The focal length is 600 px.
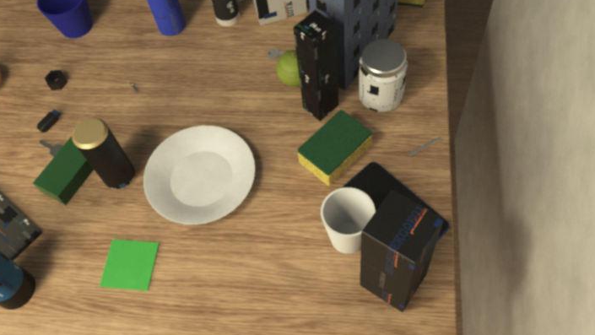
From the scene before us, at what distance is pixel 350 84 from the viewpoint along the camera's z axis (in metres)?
1.022

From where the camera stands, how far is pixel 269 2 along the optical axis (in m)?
1.062

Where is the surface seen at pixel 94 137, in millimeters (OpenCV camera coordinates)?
(-289, -43, 847)

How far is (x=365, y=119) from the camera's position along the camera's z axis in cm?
98.5

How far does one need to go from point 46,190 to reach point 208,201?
0.830 ft

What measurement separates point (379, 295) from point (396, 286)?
3.11 inches

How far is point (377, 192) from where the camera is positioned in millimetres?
908

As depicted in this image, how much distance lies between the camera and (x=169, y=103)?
103.4 cm

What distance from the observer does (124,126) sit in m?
1.017

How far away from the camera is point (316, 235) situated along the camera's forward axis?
89.1cm

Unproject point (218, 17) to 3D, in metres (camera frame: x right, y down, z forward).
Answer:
(-0.146, -0.277, 1.097)

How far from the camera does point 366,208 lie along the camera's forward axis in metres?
0.834

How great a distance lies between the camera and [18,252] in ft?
2.979

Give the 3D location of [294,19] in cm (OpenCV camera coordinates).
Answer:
(-0.5, -27.3, 110.5)
